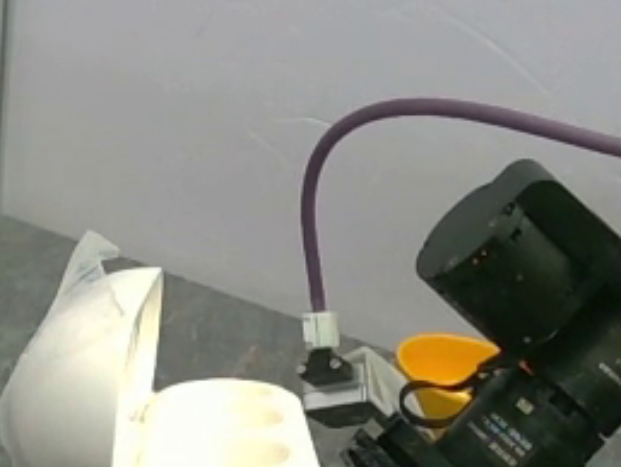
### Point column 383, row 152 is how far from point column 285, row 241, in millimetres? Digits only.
126

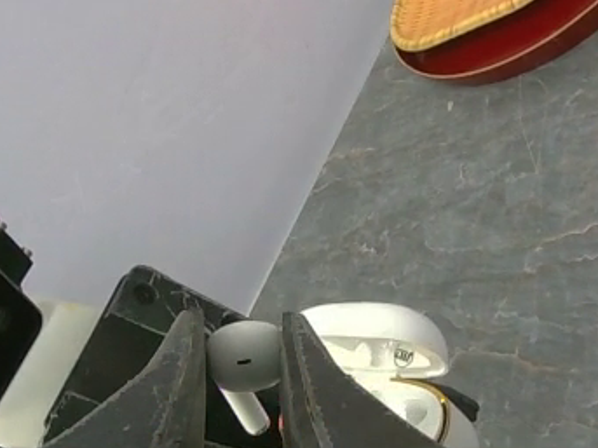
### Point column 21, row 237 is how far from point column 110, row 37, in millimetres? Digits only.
219

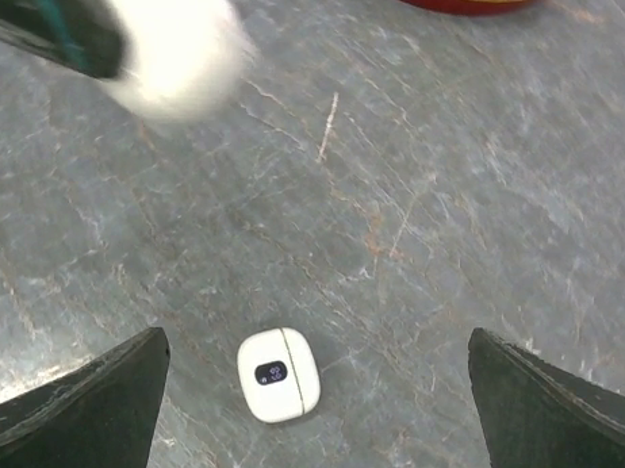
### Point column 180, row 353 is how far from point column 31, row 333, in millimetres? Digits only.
87

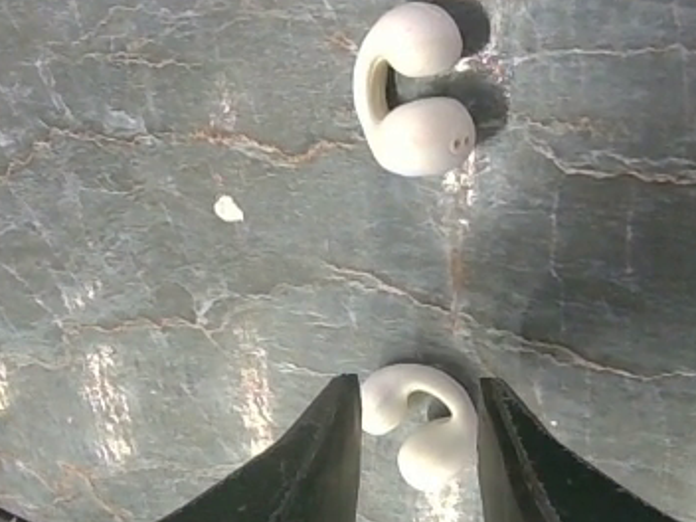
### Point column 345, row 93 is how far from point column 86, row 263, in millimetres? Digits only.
94

